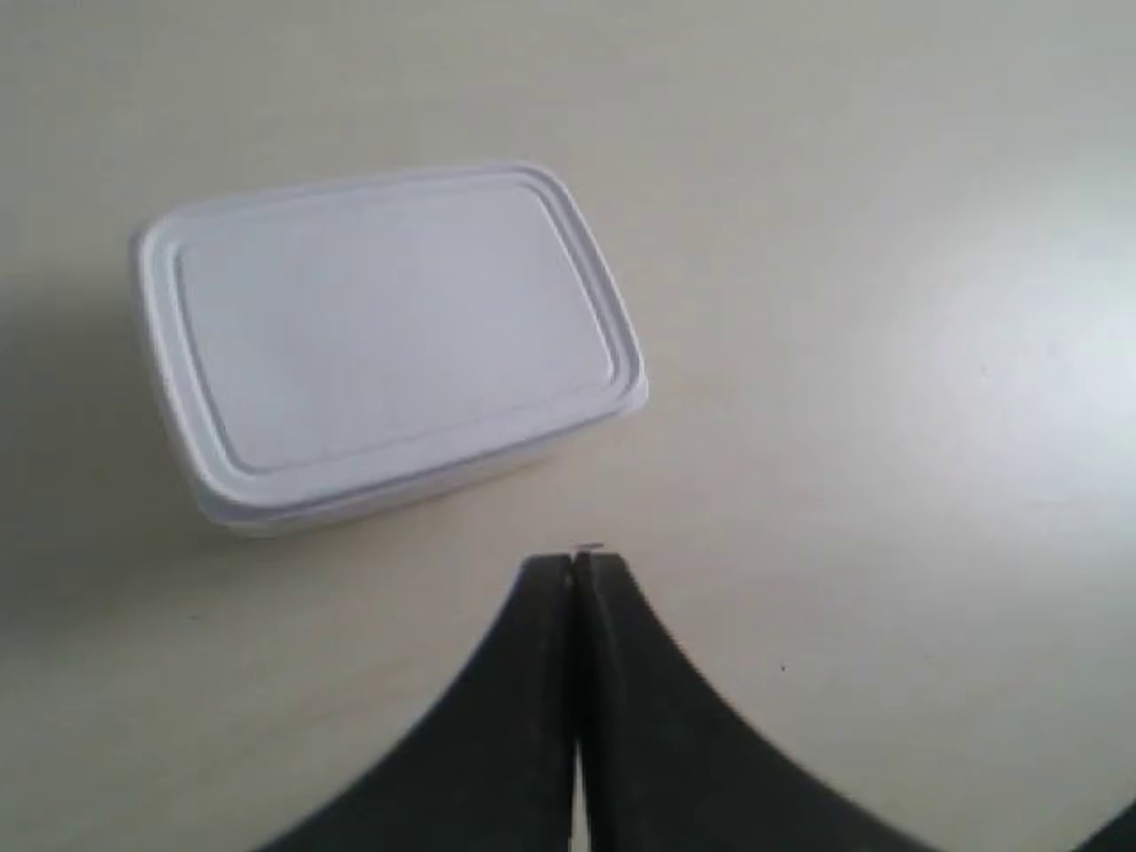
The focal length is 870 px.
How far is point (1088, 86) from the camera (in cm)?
66.6
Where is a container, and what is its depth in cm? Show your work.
Location: (382, 339)
Edge pixels: (156, 387), (614, 283)
Span in pixels = √((614 − 156)² + (387 − 283)²) = 470 px
True span ≈ 18.7 cm
Distance = focal length × true span ÷ span in pixels = 870 × 18.7 ÷ 470 = 34.6 cm
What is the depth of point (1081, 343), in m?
0.548
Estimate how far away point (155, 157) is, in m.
0.414
